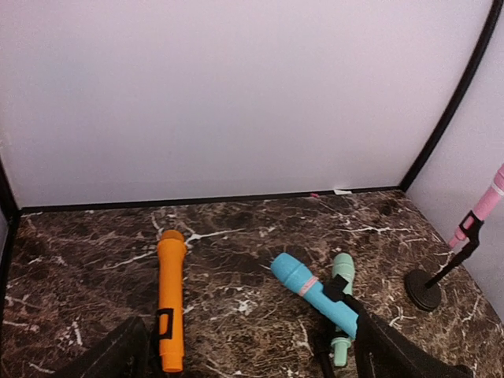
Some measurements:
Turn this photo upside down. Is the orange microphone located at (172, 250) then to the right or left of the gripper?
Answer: right
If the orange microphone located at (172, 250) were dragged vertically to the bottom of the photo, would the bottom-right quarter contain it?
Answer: no
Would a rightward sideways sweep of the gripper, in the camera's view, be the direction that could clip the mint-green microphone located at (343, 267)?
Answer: yes
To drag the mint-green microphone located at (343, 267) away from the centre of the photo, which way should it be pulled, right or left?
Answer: right
